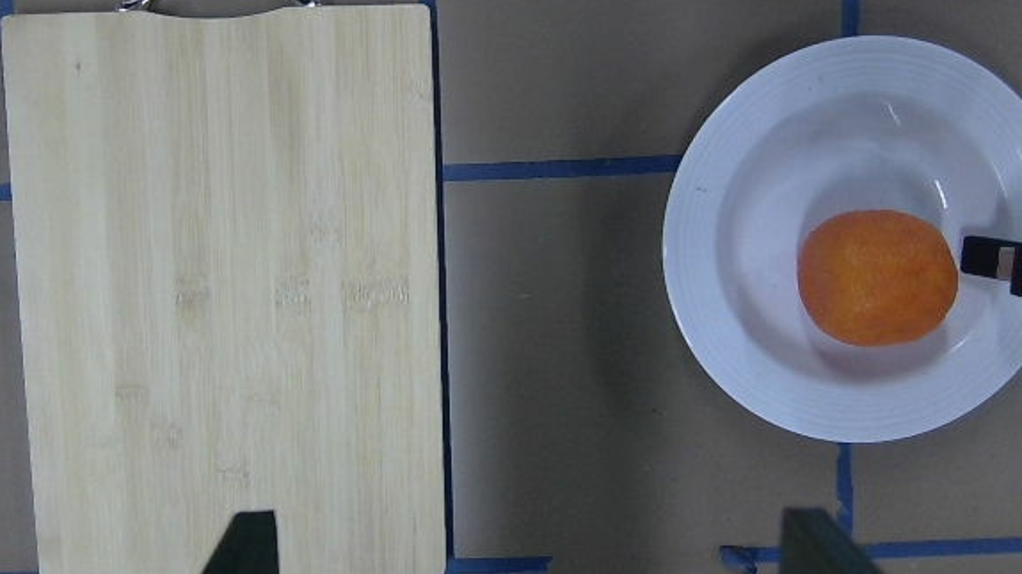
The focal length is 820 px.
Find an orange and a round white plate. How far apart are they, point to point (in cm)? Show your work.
Orange: at (877, 276), depth ≈ 41.6 cm
Round white plate: at (854, 121), depth ≈ 45.8 cm
Gap in the image plane ≈ 8.4 cm
Depth gap = 45.8 − 41.6 = 4.2 cm
Total distance = √(gap in the image plane² + depth gap²) = √(8.4² + 4.2²) = 9.4 cm
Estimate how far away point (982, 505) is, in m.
0.50
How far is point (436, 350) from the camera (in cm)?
48.1
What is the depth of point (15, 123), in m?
0.47
